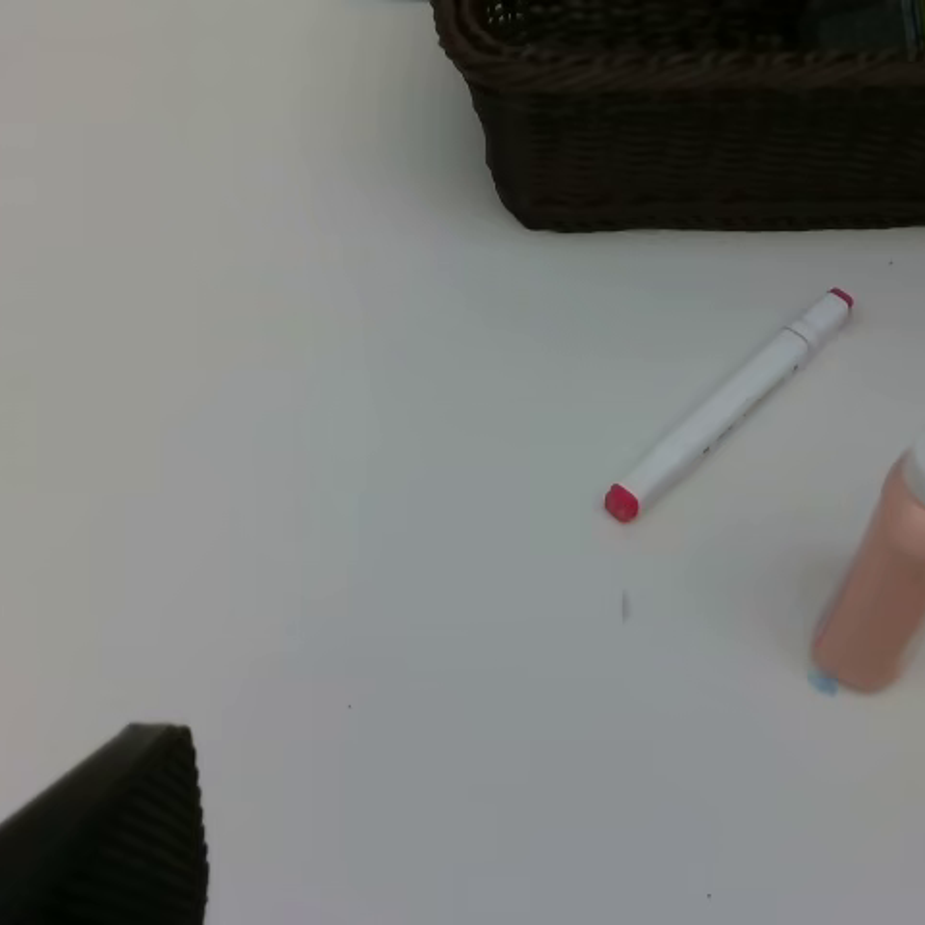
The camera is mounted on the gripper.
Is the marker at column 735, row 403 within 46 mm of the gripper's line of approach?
No.
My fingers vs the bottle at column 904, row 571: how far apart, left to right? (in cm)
Right by 10.6 cm.
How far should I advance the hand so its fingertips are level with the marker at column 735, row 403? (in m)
Approx. 0.334 m.
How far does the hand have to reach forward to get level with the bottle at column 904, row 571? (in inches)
Approx. 8.2 in.
